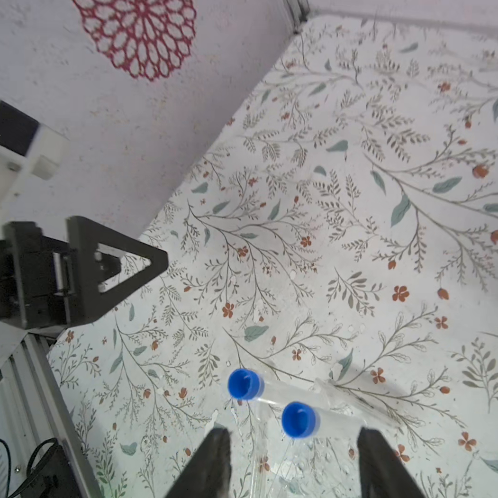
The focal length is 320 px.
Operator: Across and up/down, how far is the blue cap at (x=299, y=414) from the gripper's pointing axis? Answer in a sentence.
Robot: The alignment correction needed for the blue cap at (x=299, y=414) in the gripper's own frame is 0.4 cm to the right and 4.6 cm down.
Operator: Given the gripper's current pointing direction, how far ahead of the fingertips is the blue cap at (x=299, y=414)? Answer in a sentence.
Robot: The along-axis distance from the fingertips to the blue cap at (x=299, y=414) works out to 4.9 cm.
